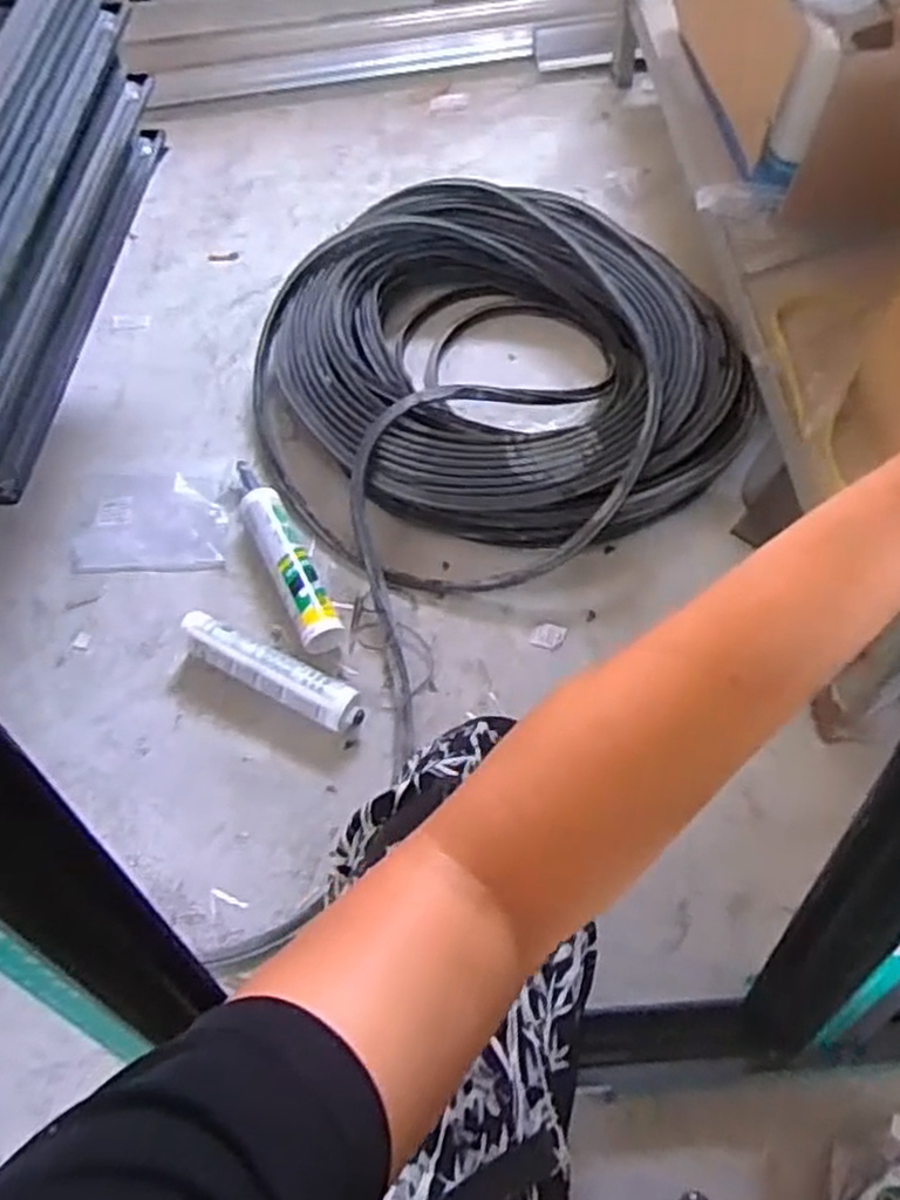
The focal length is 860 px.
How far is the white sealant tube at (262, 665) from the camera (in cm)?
95.7
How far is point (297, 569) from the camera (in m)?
1.012
